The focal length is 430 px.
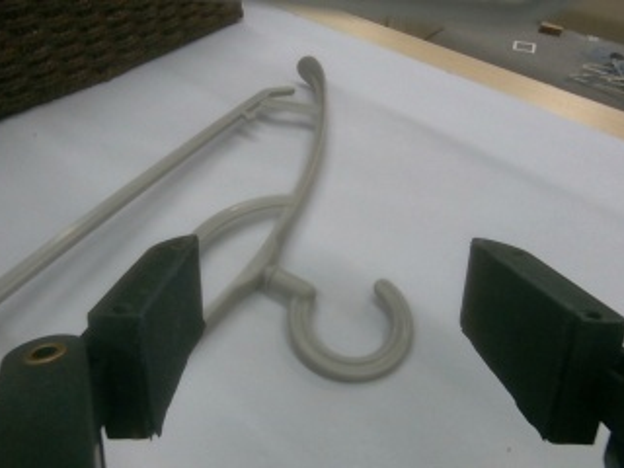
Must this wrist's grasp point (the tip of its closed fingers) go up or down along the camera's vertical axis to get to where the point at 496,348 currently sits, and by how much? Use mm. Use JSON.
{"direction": "down", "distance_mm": 17}

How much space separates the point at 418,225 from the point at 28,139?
29.7cm

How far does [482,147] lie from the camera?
1.115 feet

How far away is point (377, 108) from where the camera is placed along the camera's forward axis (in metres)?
0.37

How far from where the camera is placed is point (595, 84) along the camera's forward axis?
5.859 feet

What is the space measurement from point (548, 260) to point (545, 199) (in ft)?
0.19

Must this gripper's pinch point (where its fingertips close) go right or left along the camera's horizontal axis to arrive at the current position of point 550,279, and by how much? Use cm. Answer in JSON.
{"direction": "right", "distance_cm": 4.0}

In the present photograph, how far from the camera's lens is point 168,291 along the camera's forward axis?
0.08 metres

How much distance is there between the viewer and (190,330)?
3.56 inches

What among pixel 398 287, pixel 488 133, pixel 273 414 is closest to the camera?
pixel 273 414

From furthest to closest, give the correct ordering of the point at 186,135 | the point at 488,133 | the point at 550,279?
1. the point at 488,133
2. the point at 186,135
3. the point at 550,279

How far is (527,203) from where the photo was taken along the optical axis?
29.9 centimetres

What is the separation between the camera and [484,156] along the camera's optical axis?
0.33 meters

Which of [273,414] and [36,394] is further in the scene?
[273,414]

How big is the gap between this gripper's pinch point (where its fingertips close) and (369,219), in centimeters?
17.0

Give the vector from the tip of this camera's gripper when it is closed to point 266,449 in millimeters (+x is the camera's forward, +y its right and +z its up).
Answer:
(69, -24, -87)

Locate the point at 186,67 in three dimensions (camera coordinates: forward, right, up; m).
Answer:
(0.401, -0.121, 0.160)

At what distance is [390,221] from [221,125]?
14.6cm

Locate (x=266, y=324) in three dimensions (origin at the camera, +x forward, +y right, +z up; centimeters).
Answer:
(22.2, -2.4, -4.8)

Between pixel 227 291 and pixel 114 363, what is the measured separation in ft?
0.52

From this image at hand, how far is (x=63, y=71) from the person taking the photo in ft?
1.13

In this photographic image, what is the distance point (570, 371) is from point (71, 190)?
0.30 meters

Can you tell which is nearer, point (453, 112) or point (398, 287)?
point (398, 287)

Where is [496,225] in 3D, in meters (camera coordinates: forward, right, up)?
(0.282, 0.120, 0.006)

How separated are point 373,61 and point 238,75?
0.447 feet

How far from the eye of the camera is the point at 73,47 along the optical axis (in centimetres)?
34.2

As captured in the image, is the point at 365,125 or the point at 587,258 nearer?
the point at 587,258
